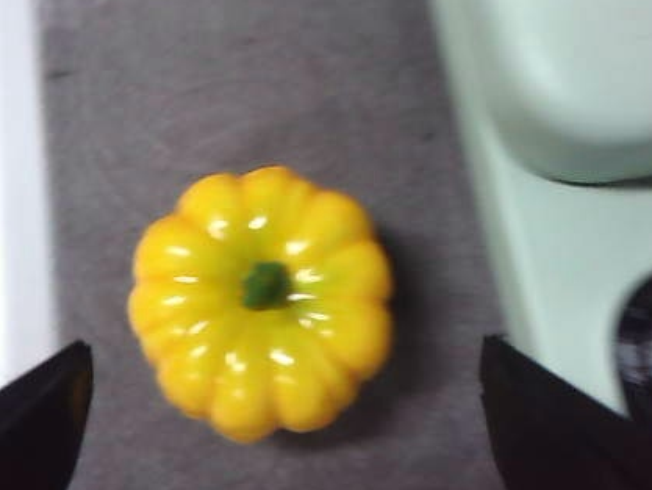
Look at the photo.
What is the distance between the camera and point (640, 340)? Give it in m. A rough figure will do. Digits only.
0.19
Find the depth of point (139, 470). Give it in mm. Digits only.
236
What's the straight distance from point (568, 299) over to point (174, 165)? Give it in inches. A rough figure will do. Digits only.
6
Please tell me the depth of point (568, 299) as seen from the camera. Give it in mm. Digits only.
193
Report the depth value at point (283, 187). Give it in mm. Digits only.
207
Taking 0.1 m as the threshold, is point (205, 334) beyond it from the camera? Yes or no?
Yes.
